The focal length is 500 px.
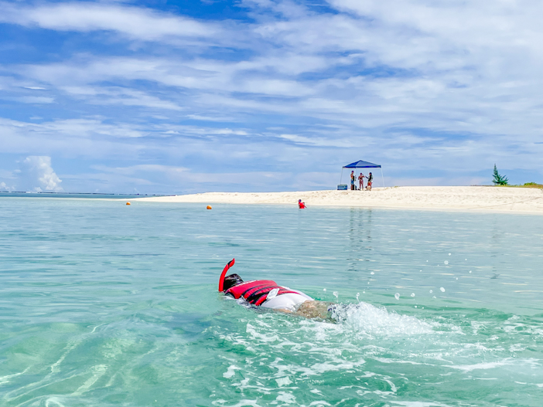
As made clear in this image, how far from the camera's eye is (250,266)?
1370cm

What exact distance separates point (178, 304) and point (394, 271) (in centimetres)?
631

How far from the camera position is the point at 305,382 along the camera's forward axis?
547cm

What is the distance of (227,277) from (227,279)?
34 millimetres

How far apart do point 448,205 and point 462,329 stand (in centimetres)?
4178

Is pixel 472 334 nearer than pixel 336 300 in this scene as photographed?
Yes

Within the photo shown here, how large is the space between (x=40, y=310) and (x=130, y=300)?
163cm

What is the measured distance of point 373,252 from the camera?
53.9ft

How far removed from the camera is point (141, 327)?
742cm

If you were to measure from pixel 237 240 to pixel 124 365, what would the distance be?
13903mm

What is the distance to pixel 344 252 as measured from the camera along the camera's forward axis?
16.4 m

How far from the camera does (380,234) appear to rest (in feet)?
73.9

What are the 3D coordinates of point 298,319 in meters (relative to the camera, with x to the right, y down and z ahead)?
(0.43, 1.83, 7.89)

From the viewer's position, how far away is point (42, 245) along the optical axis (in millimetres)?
17126

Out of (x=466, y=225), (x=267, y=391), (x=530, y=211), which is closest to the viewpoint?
(x=267, y=391)

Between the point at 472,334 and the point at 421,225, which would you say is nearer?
the point at 472,334

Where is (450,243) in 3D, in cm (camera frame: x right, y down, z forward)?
(668, 152, 1914)

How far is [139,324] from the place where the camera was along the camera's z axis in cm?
757

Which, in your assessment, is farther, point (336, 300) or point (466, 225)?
point (466, 225)

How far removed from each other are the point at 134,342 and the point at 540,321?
6282 mm

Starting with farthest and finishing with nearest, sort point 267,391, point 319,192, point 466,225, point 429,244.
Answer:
point 319,192
point 466,225
point 429,244
point 267,391

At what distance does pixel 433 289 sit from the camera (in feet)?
35.5

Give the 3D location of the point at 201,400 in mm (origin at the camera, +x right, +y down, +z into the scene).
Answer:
(-701, 1973, 4933)
